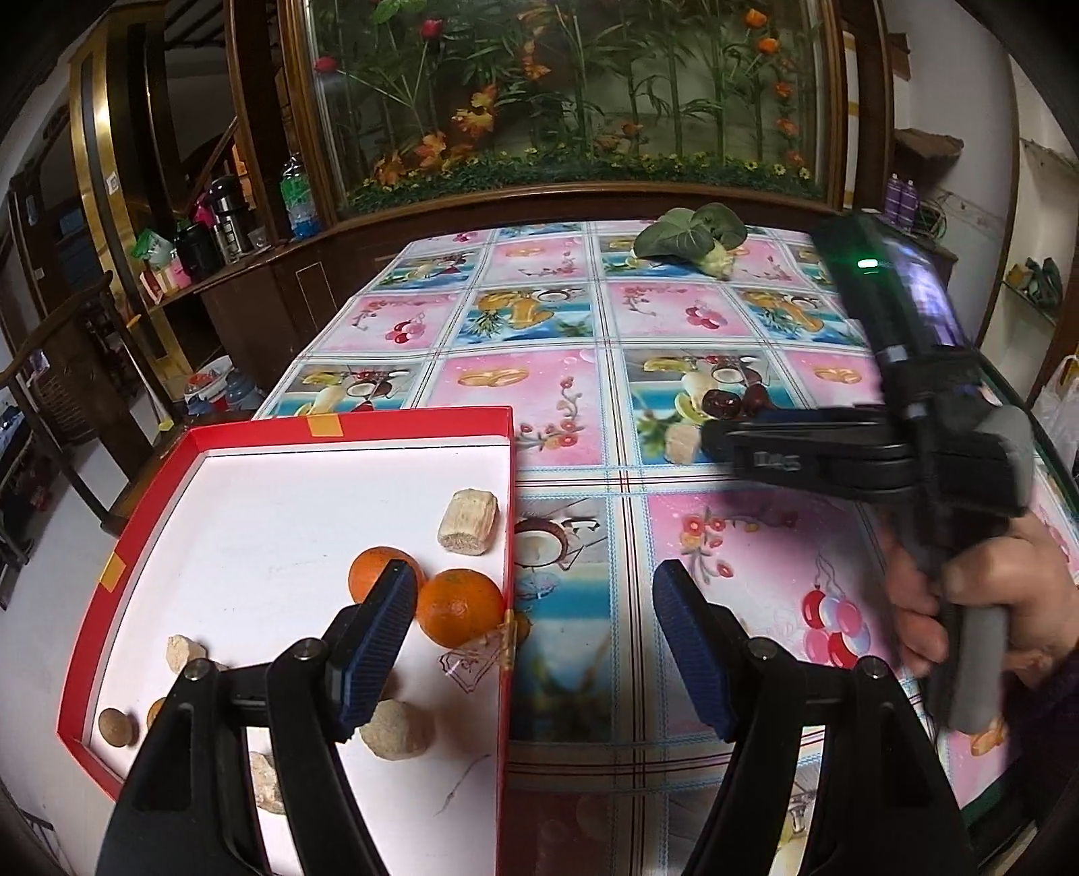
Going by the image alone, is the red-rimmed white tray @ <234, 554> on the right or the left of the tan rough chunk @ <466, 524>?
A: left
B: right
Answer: A
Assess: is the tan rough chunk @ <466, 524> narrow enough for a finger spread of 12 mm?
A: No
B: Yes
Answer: A
